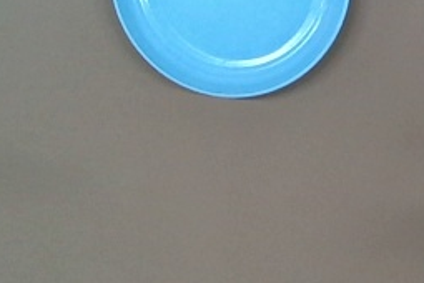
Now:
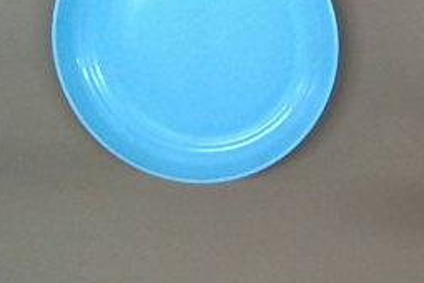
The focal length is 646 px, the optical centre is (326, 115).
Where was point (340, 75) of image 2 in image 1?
[350, 10]
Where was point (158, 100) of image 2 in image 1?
[195, 27]
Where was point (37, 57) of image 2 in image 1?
out of view
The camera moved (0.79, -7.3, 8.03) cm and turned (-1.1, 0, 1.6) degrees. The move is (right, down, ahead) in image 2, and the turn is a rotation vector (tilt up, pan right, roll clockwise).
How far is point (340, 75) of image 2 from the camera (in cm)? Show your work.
Same point in image 1: (350, 10)
Lens distortion: small
Without the rotation = (350, 10) rotated by (1.1, 0, -1.6) degrees = (347, -3)
Parallax in y = -3 − 75 = -78 px
Pixels from centre = -3 − 115 = -118 px
Depth = (focal length × move down − pixels from centre × move ahead) ÷ parallax = (646 × (-7.3) − (-118) × 8.03) ÷ (-78) = (-4715.8 − (-947.54)) ÷ (-78) = -3768.26 ÷ (-78) = 48.3 cm
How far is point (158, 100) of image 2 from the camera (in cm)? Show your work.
Same point in image 1: (195, 27)
Lens distortion: small
Without the rotation = (195, 27) rotated by (1.1, 0, -1.6) degrees = (192, 18)
Parallax in y = 18 − 100 = -82 px
Pixels from centre = 18 − 115 = -97 px
Depth = (focal length × move down − pixels from centre × move ahead) ÷ parallax = (646 × (-7.3) − (-97) × 8.03) ÷ (-82) = (-4715.8 − (-778.91)) ÷ (-82) = -3936.89 ÷ (-82) = 48.0 cm
